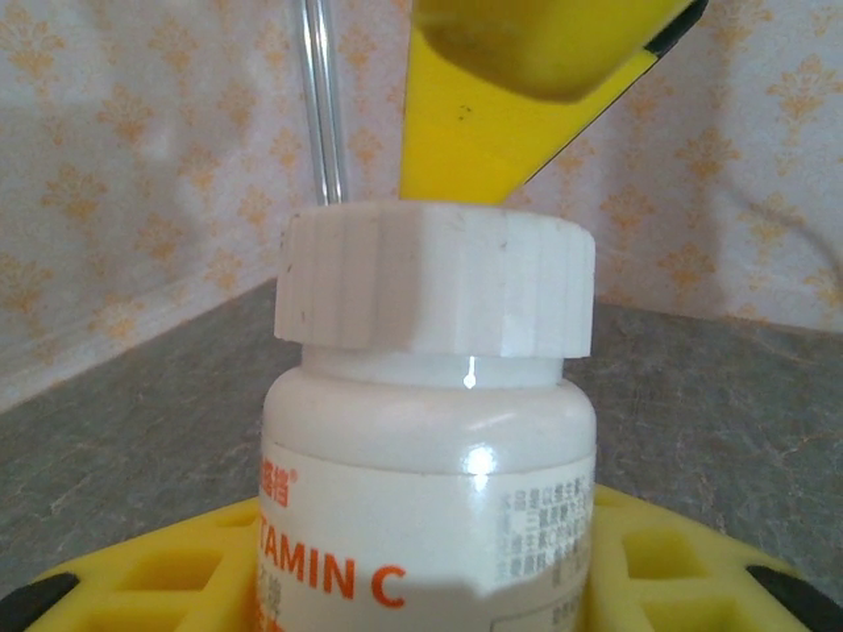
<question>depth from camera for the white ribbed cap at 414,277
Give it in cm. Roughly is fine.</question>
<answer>5 cm</answer>
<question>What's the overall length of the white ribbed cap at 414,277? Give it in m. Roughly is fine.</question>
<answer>0.04 m</answer>
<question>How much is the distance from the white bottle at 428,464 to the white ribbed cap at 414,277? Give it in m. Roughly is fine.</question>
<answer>0.02 m</answer>
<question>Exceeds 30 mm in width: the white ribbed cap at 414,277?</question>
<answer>no</answer>
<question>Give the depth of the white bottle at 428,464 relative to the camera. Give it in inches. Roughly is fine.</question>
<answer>2 in</answer>
